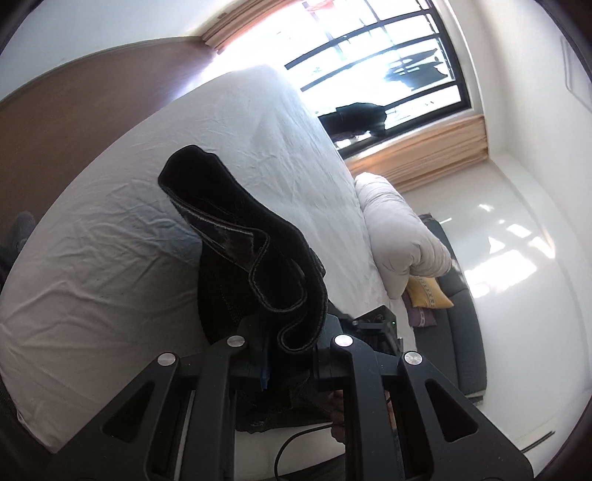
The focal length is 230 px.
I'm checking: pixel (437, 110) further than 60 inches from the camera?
Yep.

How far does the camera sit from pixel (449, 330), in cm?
Roughly 139.3 centimetres.

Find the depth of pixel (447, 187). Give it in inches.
Roughly 103.4 inches.

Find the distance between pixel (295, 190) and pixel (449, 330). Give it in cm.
Roughly 172.4 centimetres.

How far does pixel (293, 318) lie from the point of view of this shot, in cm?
Roughly 9.0 centimetres.

